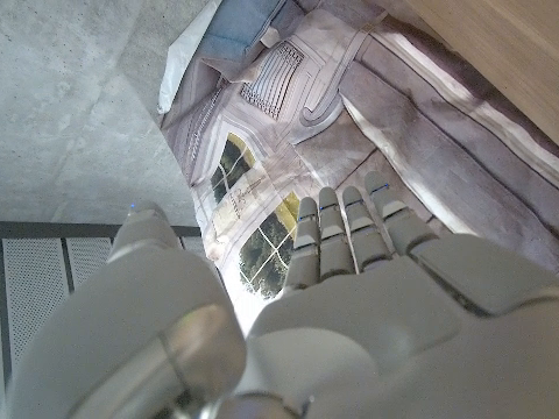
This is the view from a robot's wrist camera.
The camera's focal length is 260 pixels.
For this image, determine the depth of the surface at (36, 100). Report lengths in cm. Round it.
Roughly 92 centimeters.
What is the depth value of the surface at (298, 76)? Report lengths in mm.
About 677 millimeters.
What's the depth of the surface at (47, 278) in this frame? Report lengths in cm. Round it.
Roughly 122 centimeters from the viewpoint.
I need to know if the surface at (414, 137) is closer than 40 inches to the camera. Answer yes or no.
yes
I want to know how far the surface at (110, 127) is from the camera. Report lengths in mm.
The camera is 1097 millimeters from the surface at (110, 127).
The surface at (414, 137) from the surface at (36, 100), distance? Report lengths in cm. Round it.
roughly 114 centimeters
